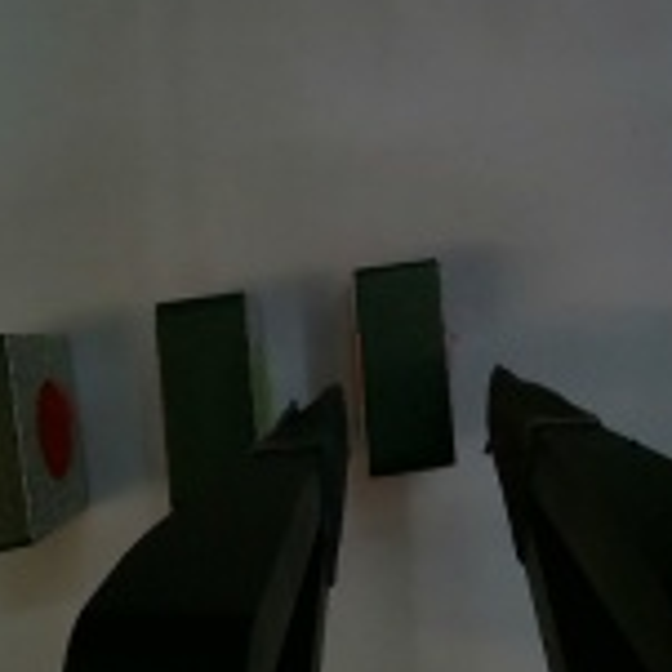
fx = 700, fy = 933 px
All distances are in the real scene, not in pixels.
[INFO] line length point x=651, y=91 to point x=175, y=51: 129 mm
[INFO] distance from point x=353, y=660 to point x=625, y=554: 116 mm
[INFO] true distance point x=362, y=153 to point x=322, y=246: 22 mm
